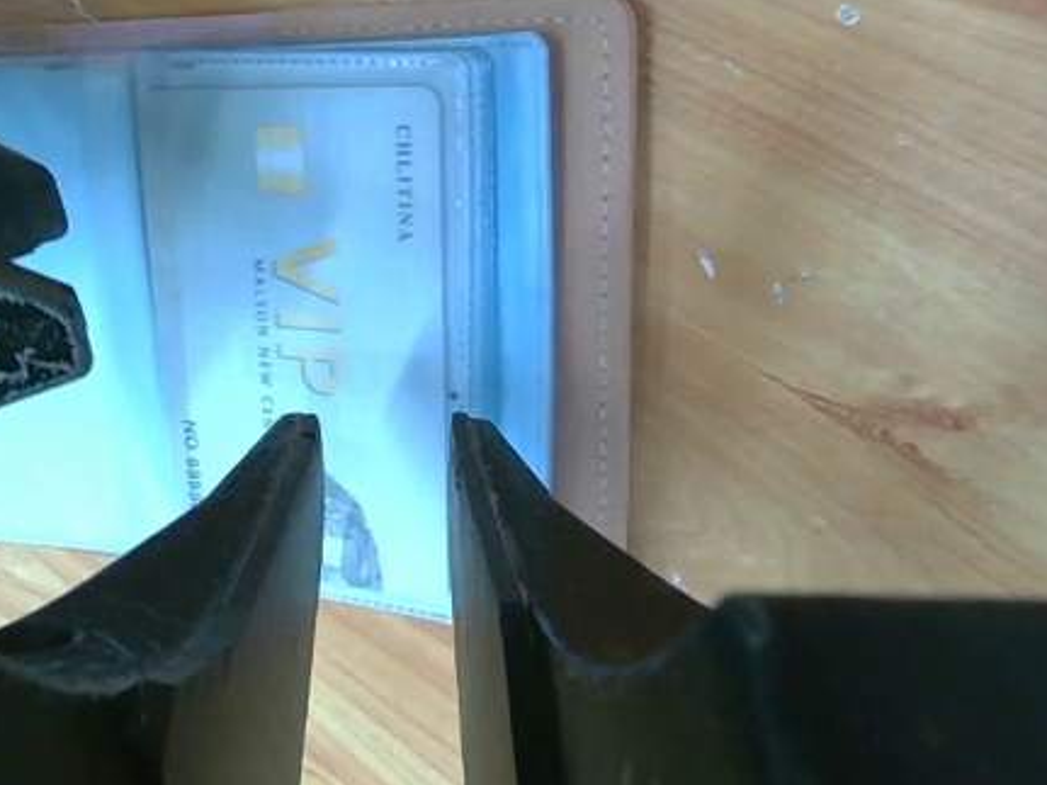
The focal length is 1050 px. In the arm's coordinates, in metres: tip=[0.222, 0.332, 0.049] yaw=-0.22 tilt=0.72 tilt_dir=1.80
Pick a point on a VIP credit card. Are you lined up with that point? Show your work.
VIP credit card: at (290, 168)
Going straight down, the gripper lands at: (401, 396)
Gap right in the picture ~ -0.018 m
Gap up in the picture ~ 0.037 m
Picture right, in the arm's axes = (cos(yaw), sin(yaw)) = (cos(-0.22), sin(-0.22)) = (0.976, -0.218)
Picture up, in the arm's axes = (-sin(yaw), cos(yaw)) = (0.218, 0.976)
Move = gap right * picture right + gap up * picture up = -0.018 * (0.976, -0.218) + 0.037 * (0.218, 0.976) = (-0.010, 0.040) m
Target = tip + move = (0.222, 0.332) + (-0.010, 0.040) = (0.212, 0.372) m
Distance to move = sqrt((-0.010)**2 + 0.040**2) = 0.041 m
Lined up (within 0.02 m)? 0.041 >= 0.02, so no
